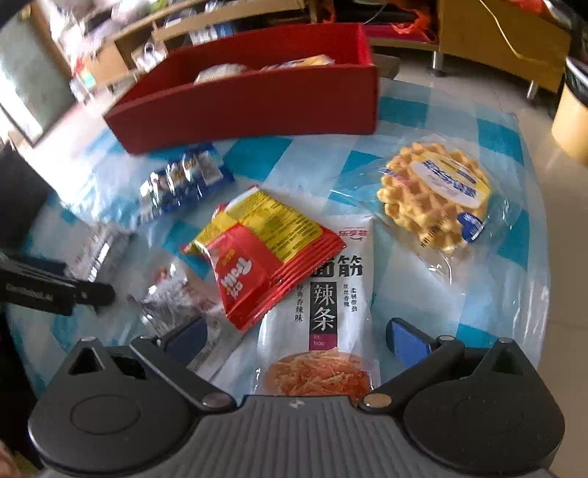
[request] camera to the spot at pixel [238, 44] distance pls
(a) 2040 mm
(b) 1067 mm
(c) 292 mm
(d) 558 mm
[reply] (c) 292 mm
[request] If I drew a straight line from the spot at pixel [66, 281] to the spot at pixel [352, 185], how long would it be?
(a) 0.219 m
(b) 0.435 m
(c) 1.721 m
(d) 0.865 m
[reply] (a) 0.219 m
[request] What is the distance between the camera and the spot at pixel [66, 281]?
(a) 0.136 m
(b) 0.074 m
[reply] (a) 0.136 m
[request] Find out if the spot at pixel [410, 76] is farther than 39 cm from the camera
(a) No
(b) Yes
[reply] (b) Yes
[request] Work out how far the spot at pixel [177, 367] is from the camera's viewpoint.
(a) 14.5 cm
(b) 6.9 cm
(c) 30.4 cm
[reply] (b) 6.9 cm
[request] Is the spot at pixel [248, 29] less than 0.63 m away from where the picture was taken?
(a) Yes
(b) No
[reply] (b) No
